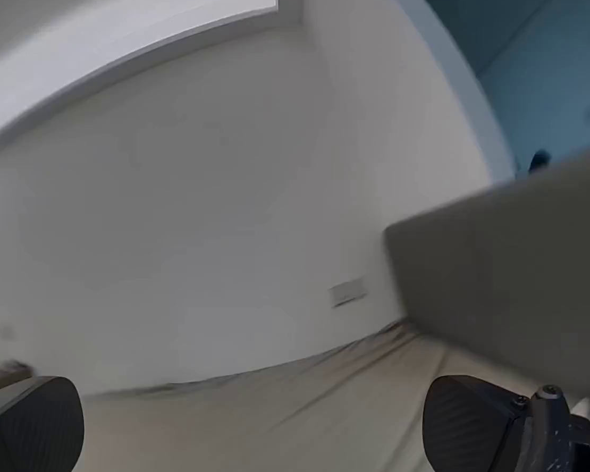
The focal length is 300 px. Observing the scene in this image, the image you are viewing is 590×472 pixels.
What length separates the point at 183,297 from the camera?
141.3cm

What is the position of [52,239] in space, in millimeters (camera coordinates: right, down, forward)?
(-1387, 28, 1355)

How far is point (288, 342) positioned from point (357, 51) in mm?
1315

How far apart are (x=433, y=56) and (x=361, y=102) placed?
1.409 ft

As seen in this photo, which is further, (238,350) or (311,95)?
(311,95)

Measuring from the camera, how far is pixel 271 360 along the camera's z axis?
143.0 cm

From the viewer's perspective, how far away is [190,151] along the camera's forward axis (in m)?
1.474

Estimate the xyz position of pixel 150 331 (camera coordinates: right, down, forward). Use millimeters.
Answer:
(-730, 501, 1378)

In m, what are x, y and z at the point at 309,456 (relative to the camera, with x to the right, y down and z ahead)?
(0.052, 0.546, 0.625)

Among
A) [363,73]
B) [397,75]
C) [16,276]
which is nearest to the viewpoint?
[397,75]

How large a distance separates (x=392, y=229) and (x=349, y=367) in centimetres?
56.6

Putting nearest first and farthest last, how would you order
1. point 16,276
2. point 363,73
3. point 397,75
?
point 397,75 < point 363,73 < point 16,276

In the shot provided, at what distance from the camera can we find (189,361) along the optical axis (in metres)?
1.386

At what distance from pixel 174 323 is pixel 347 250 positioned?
0.949 metres

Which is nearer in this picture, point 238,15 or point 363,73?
point 363,73

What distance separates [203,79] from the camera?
150.7cm

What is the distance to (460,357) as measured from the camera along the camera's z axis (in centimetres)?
79.4

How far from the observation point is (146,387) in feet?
4.413

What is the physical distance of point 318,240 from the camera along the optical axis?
1.499 metres

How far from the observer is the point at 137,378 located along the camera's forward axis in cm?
134.5

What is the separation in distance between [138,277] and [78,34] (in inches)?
61.73

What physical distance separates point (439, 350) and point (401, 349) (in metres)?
0.176

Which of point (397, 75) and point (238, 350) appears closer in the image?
point (397, 75)
